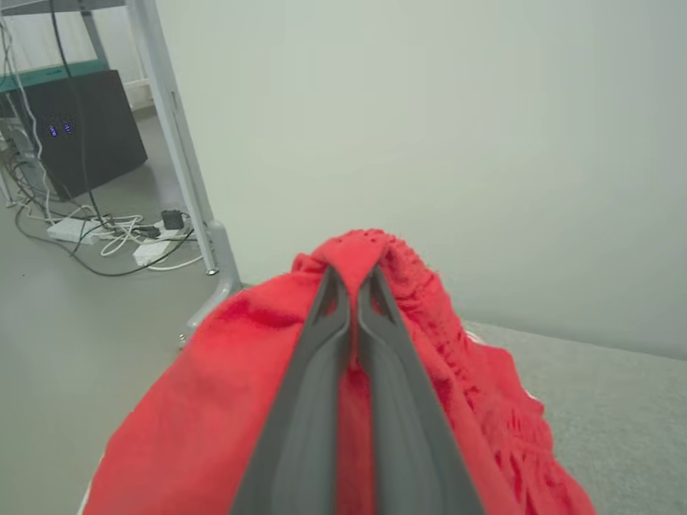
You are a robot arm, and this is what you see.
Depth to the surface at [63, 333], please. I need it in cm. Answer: About 86.0 centimetres.
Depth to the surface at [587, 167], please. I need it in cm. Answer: About 43.6 centimetres.
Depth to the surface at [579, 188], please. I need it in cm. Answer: About 45.4 centimetres.
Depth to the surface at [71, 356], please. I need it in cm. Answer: About 80.1 centimetres.
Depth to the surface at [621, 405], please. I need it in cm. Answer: About 23.9 centimetres.
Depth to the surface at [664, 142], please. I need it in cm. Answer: About 39.0 centimetres.
